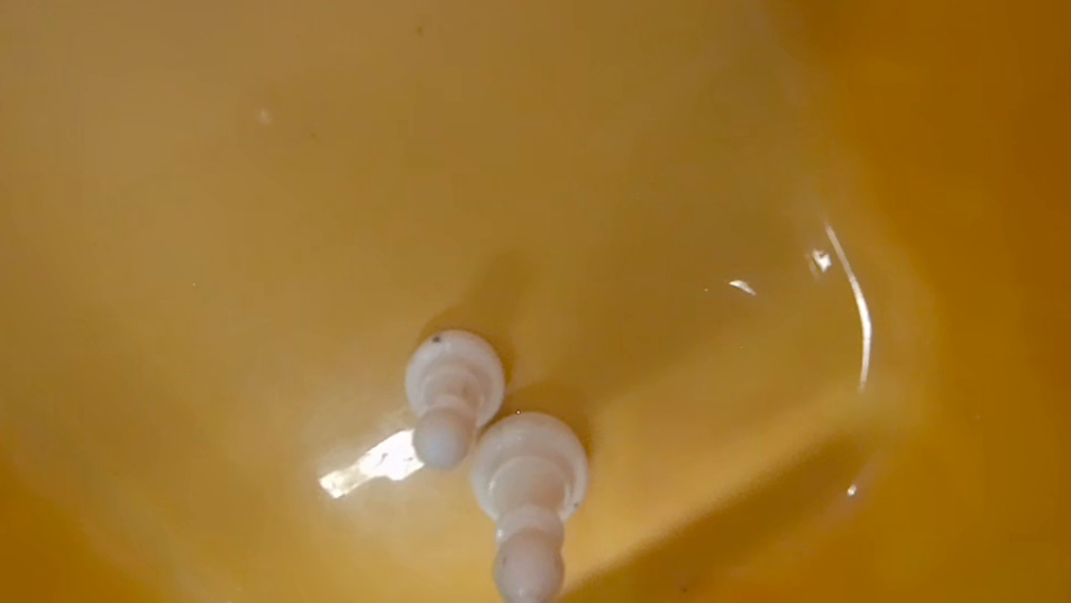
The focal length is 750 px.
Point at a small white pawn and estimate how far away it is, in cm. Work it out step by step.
Location: (529, 459)
Endpoints: (517, 414), (558, 594)
Apparent size = sqrt((558 - 517)^2 + (594 - 414)^2) = 185 px
Real size: about 2.9 cm
Distance = focal length * real size / apparent size = 750 * 2.9 / 185 = 11.8 cm
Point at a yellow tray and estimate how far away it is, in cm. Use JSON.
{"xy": [694, 33], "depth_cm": 10.9}
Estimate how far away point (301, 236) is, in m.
0.116
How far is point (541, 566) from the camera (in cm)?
10.6
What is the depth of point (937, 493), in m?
0.120
